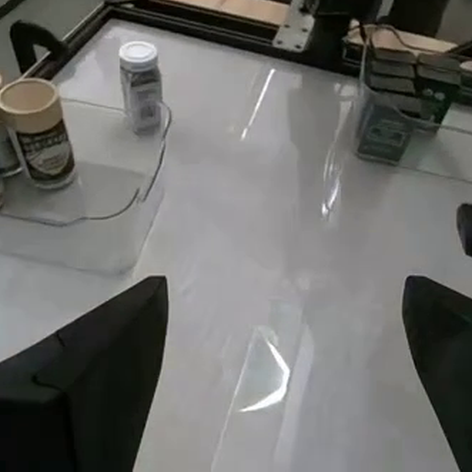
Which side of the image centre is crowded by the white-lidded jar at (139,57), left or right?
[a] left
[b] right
a
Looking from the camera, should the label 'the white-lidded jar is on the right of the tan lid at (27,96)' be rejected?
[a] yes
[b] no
b
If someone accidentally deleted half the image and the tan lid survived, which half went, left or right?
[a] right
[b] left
a
